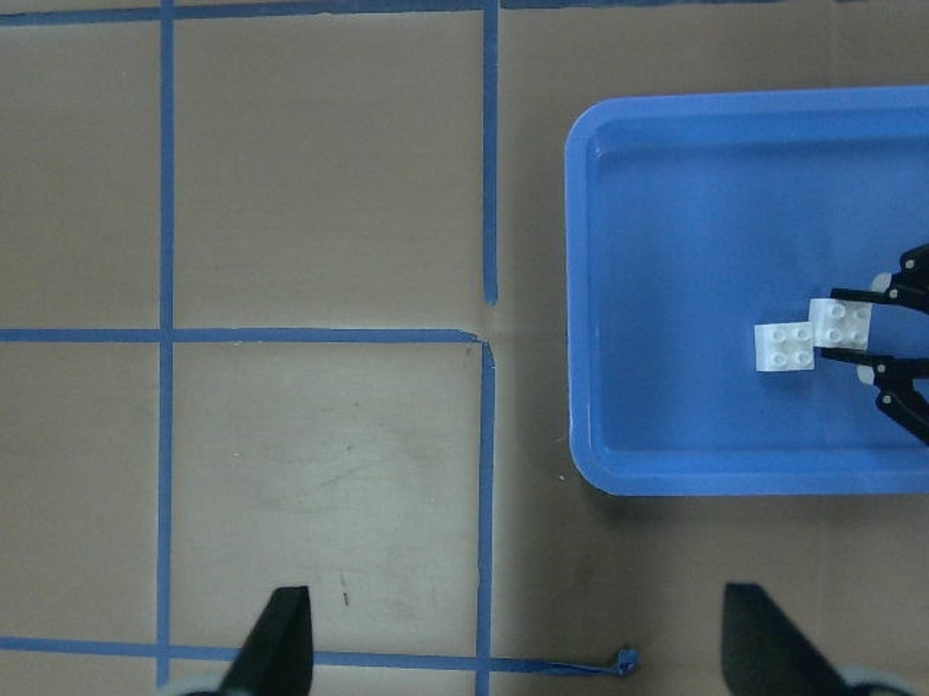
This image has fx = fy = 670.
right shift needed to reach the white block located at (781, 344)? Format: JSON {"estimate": true}
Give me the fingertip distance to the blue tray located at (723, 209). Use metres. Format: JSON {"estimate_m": 0.391}
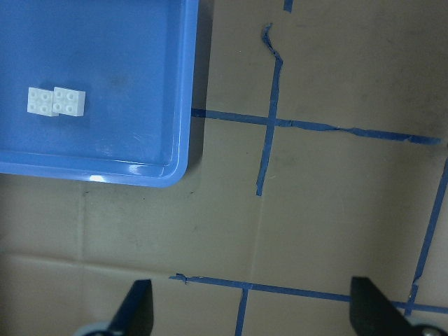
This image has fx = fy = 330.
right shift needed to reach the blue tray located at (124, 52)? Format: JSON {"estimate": false}
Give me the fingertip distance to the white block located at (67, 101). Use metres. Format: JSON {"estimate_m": 0.358}
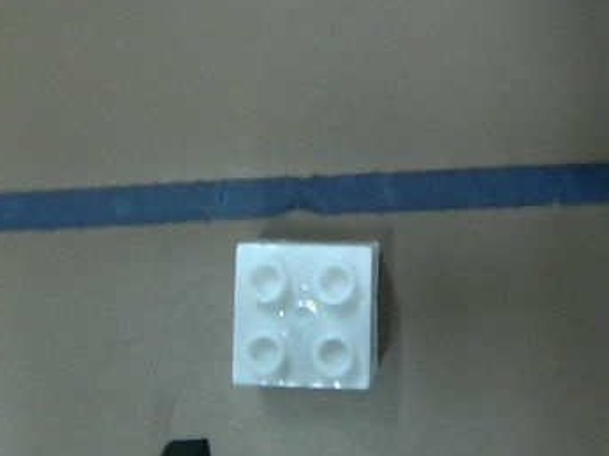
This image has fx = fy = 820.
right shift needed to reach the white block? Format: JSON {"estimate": false}
